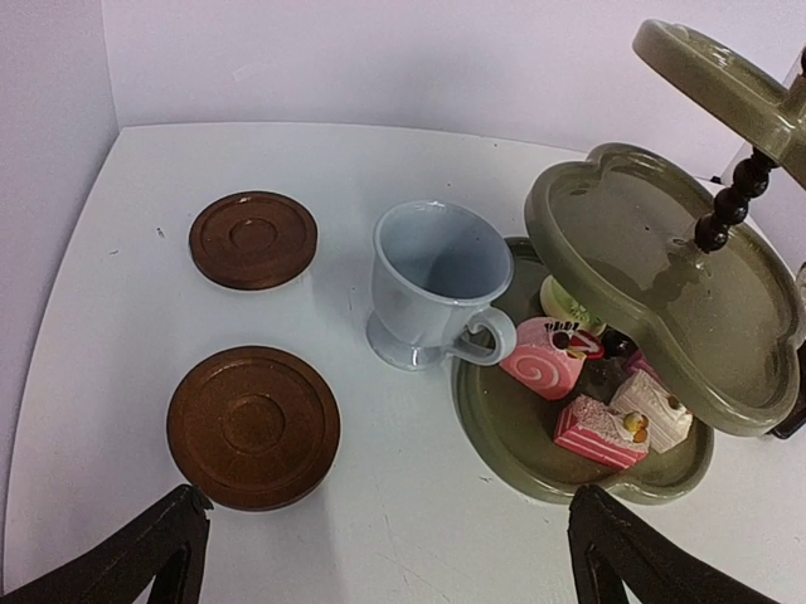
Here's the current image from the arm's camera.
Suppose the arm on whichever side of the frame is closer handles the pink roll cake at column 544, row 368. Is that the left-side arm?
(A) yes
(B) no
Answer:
(B)
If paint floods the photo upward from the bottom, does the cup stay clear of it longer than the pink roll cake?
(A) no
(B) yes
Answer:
(B)
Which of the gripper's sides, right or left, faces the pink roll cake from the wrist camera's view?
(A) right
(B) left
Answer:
(A)
